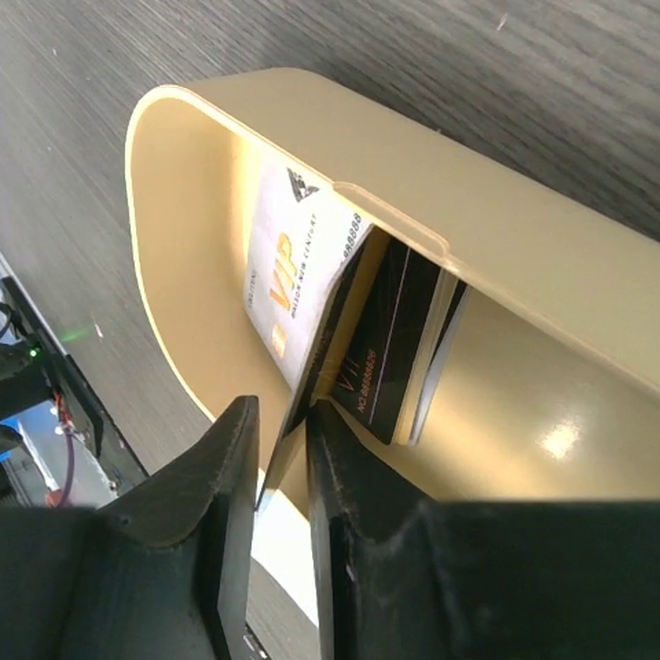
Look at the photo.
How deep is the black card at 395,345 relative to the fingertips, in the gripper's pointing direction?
Around 1.6 cm to go.
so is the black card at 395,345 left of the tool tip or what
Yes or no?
no
